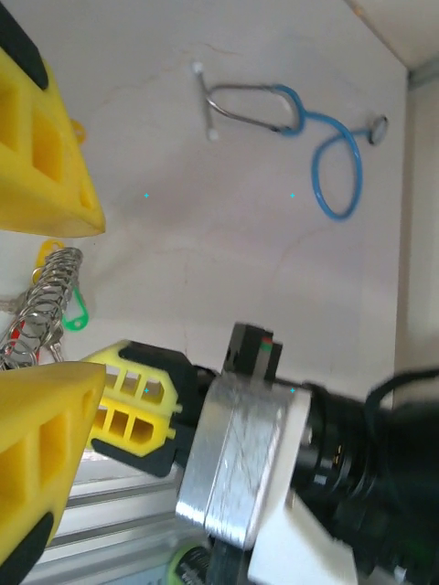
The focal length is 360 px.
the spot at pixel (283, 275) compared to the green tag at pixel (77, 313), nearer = green tag at pixel (77, 313)
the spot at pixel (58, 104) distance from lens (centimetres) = 7
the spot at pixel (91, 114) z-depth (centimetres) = 33
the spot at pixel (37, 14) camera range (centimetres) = 30
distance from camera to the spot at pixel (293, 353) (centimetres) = 48
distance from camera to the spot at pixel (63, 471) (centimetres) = 7
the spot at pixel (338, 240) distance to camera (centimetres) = 55
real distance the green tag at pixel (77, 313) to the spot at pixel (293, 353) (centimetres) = 28
